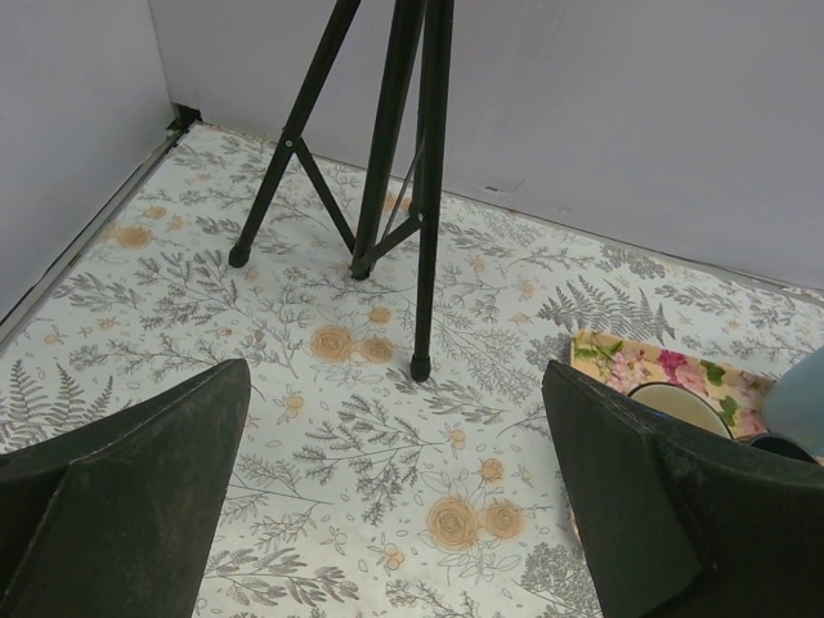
Question: In gripper-forward terms, how far away is the floral tray at [622, 363] from the tips in m? Round it.
Answer: Around 0.20 metres

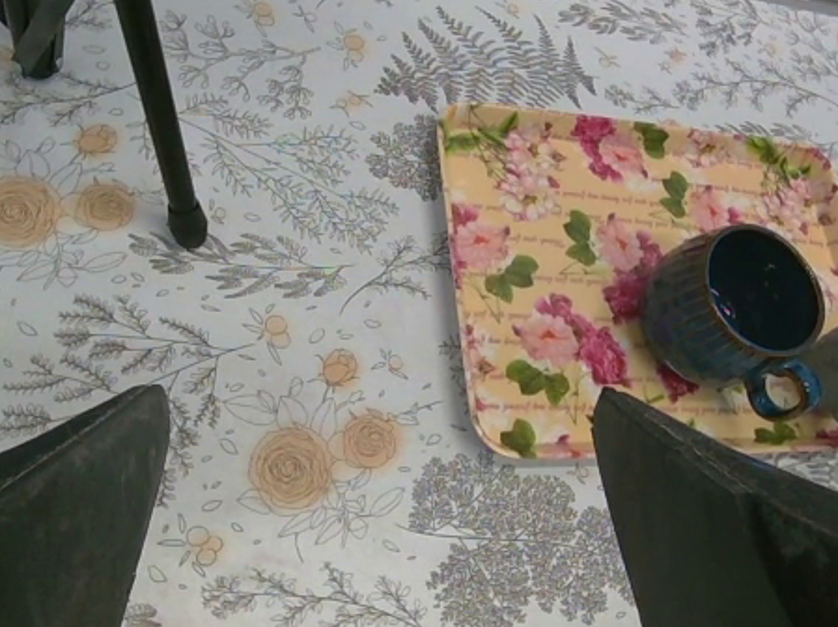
Question: In gripper-forward terms, how far away is the floral tray at [566, 204] from the tips in m? Round it.
Answer: Around 0.26 metres

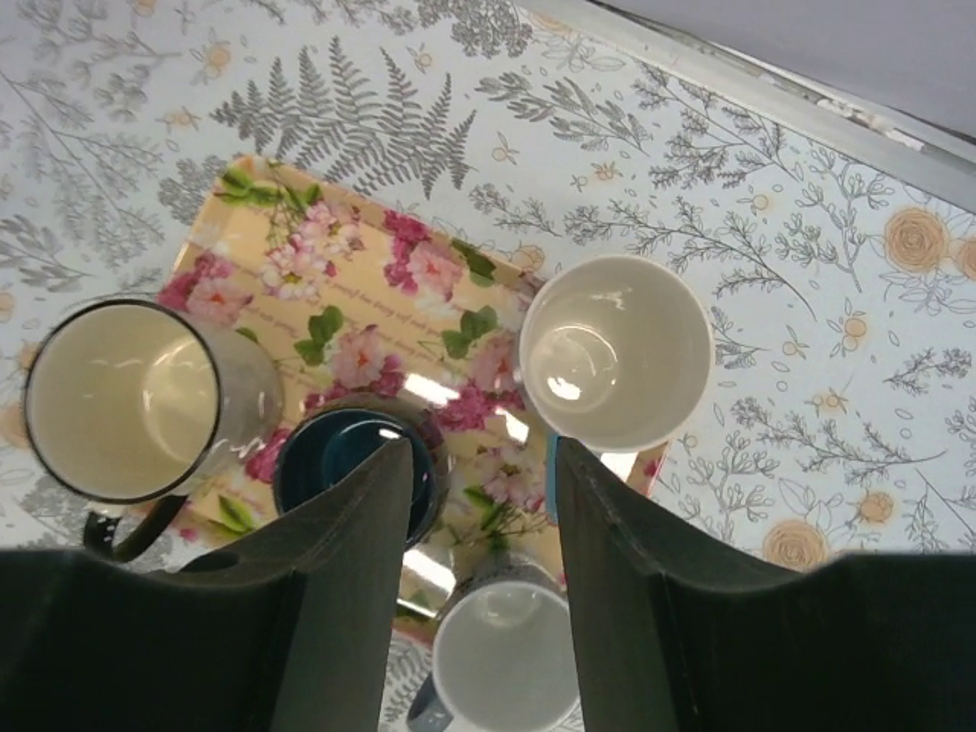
Question: In gripper-forward terms, how far away is the floral tray at [360, 298] from the tips in m? Round it.
Answer: Around 0.18 metres

